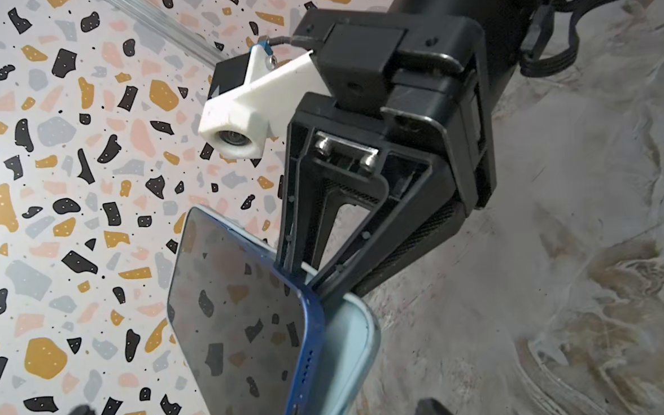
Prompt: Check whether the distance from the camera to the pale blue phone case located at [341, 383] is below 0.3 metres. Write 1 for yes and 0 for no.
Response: 1

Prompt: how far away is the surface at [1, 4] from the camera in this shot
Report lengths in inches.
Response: 22.8 inches

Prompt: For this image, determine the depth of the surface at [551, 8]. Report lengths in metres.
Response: 0.163 metres

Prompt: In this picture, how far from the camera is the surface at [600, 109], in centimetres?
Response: 40.1 centimetres

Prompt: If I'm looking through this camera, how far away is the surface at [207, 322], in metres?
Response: 0.166 metres

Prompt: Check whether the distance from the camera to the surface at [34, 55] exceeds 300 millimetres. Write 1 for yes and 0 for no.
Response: 1

